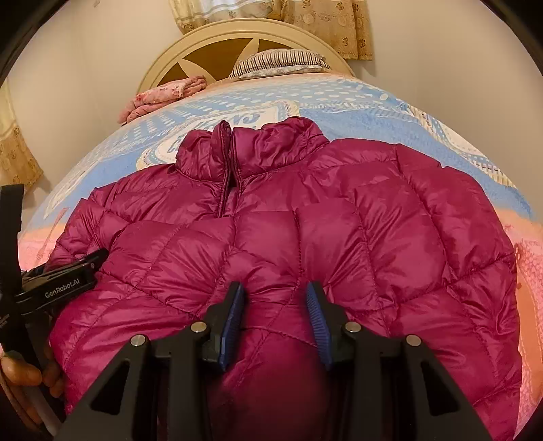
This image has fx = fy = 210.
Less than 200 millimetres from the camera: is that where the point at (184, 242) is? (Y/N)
Y
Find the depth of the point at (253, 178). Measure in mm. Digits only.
189
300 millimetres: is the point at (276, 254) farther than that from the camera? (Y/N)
N
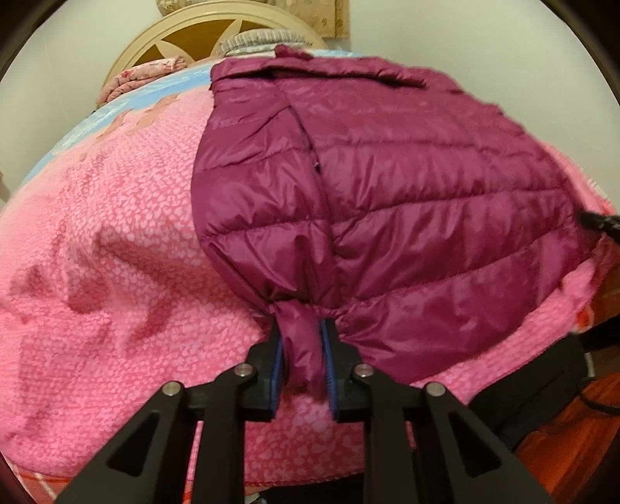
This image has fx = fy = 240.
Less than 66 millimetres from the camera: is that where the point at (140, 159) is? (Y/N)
N
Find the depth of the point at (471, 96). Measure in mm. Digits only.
261
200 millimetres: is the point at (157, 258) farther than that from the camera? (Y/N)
N
